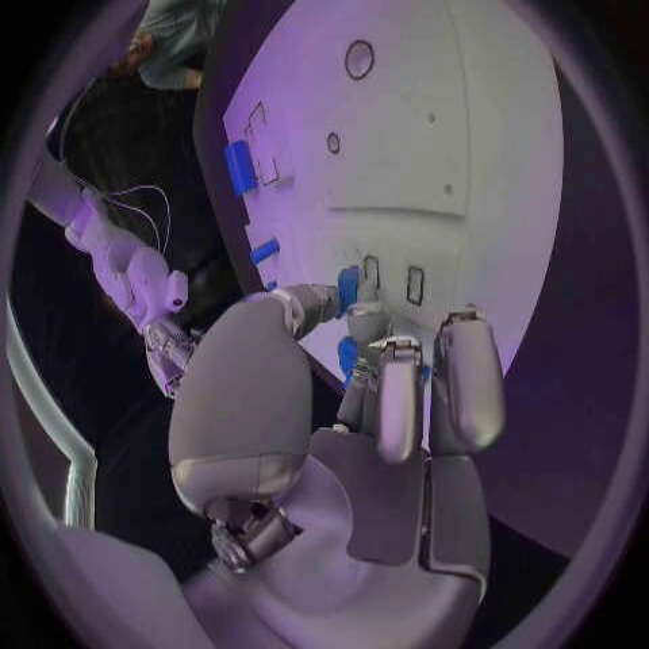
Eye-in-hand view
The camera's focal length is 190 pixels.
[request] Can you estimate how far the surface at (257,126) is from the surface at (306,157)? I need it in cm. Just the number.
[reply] 7.1
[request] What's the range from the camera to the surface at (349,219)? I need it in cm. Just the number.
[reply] 14.0
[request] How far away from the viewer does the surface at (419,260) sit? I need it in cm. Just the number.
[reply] 10.9
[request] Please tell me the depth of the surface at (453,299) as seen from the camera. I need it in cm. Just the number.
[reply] 10.4
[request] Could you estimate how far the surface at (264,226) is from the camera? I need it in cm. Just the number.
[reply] 25.0
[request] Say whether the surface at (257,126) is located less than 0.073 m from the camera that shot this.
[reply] No
